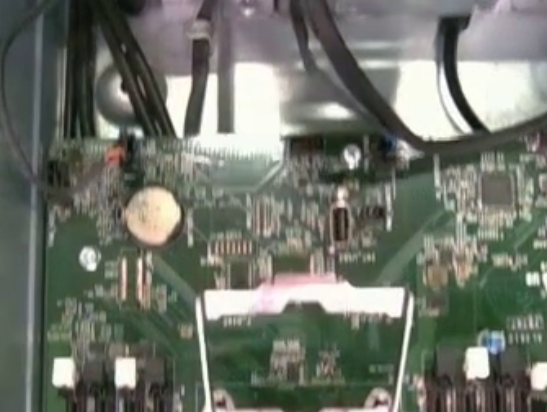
Depth to the cpu cover at (257, 301), please. In cm, please. Reply in plain English. -> The depth of the cpu cover at (257, 301) is 22.4cm.
How far is pixel (17, 298) from where the picture was taken (cm)? Reply in plain English. -> The depth at pixel (17, 298) is 21.0cm.
If I'm looking through this camera, how far away is pixel (183, 270) (cm)? Reply in plain English. -> Seen from the camera, pixel (183, 270) lies at a depth of 23.0cm.
What's the z-distance of pixel (311, 64) from the camera (cm)? Reply in plain English. -> The depth of pixel (311, 64) is 26.0cm.
How far is pixel (10, 208) from the cpu cover at (257, 301) (cm)? Reply in plain English. -> Going straight from pixel (10, 208) to the cpu cover at (257, 301) covers 8.7cm.
